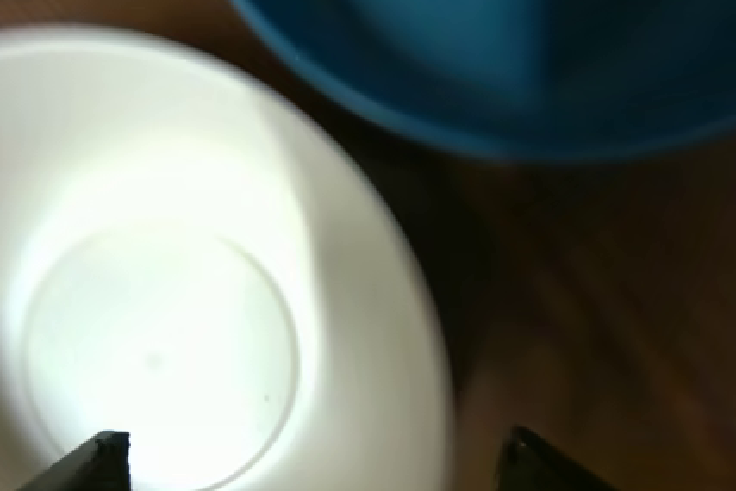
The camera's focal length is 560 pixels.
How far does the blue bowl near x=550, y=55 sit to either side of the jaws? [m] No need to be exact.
right 0.08
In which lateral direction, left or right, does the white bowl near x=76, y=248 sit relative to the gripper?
left
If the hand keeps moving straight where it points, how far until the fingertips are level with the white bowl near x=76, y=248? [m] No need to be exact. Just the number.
0.09
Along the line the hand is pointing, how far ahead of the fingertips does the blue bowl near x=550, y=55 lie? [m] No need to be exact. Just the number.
0.11
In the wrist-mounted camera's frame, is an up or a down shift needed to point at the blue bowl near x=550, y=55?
up
